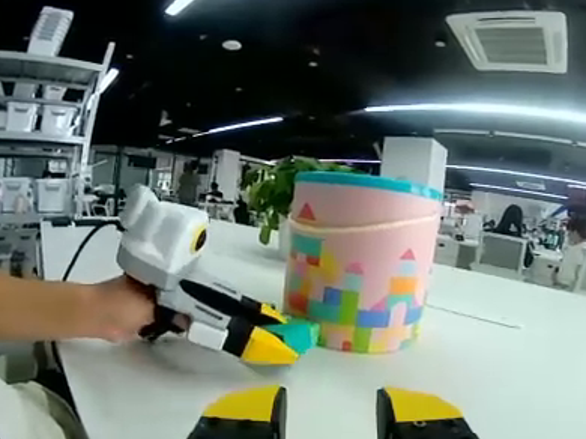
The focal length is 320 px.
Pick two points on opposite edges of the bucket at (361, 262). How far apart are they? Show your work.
True size ~ 17.9 cm
Edge pixels: (286, 254), (429, 271)
Size in the image = sqrt((429 - 286)**2 + (271 - 254)**2) = 144 px
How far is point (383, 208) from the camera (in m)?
0.33
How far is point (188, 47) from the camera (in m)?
3.00
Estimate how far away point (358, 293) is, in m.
0.35
